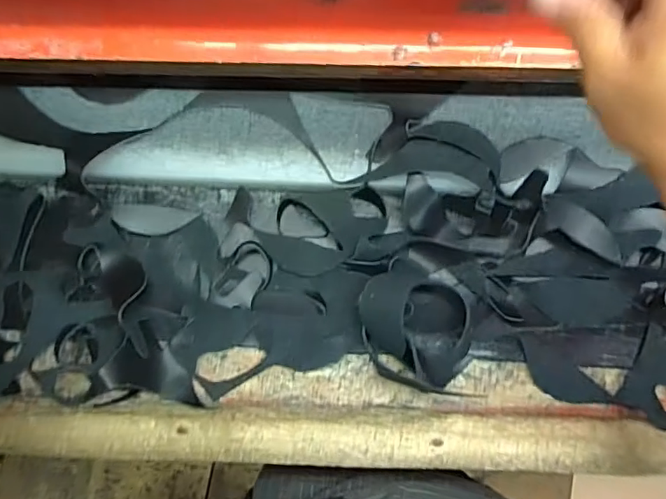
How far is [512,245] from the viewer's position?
48.9 cm

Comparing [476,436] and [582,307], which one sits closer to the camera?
[476,436]

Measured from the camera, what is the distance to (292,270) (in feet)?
1.616

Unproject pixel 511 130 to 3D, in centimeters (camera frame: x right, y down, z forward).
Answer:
(15.6, -10.4, 47.2)

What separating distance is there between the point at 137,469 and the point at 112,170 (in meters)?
1.047

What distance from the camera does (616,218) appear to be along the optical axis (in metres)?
0.460

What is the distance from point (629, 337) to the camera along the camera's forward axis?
46.1 cm

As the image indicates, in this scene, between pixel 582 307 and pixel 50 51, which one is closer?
pixel 50 51

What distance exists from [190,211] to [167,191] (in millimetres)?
29

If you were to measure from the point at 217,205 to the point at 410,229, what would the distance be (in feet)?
0.589

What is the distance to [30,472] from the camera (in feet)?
4.223

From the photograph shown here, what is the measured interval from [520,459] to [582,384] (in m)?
0.086

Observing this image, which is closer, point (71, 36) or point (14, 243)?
point (71, 36)

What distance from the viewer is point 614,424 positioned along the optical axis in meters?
0.422

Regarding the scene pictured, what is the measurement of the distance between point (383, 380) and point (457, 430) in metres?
0.073

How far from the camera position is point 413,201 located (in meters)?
0.474

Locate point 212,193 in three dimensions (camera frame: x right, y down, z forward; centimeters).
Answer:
(-11.3, -5.2, 50.6)

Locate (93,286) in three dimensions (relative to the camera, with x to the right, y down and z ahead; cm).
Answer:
(-21.5, 3.4, 48.4)

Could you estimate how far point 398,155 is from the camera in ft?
1.522

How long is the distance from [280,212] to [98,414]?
0.227 metres

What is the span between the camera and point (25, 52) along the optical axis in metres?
0.438
